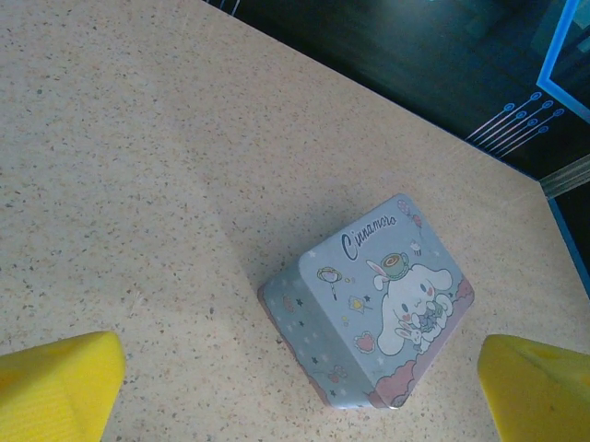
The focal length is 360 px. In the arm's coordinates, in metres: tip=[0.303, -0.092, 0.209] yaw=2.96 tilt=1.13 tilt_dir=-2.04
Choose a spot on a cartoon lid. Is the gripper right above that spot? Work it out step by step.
Cartoon lid: pixel (396, 296)
Going straight down, the gripper lands at: (143, 409)
Gap right in the picture ~ 0.166 m
Gap up in the picture ~ 0.089 m
Picture right, in the arm's axes = (cos(yaw), sin(yaw)) = (cos(2.96), sin(2.96)) = (-0.984, 0.181)
Picture up, in the arm's axes = (-sin(yaw), cos(yaw)) = (-0.181, -0.984)
Move = gap right * picture right + gap up * picture up = 0.166 * (-0.984, 0.181) + 0.089 * (-0.181, -0.984) = (-0.179, -0.058) m
New position = tip + move = (0.303, -0.092) + (-0.179, -0.058) = (0.124, -0.150) m
Length of the move = sqrt((-0.179)**2 + (-0.058)**2) = 0.188 m
Lined up (within 0.02 m)? 0.188 >= 0.02, so no
